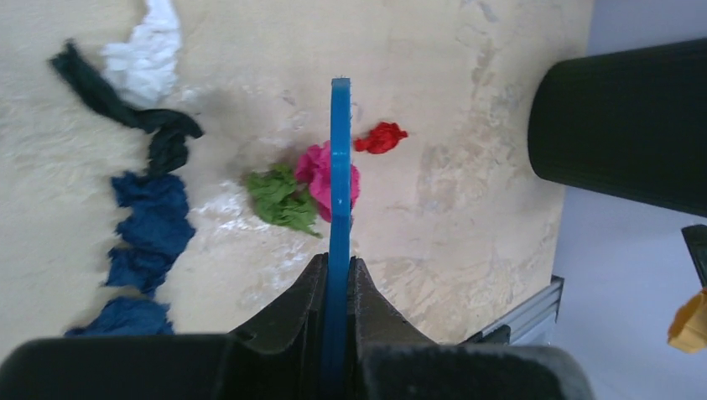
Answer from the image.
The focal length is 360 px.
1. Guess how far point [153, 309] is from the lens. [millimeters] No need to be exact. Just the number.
235
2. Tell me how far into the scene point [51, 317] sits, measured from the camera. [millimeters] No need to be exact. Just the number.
219
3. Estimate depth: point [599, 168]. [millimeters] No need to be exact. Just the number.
460
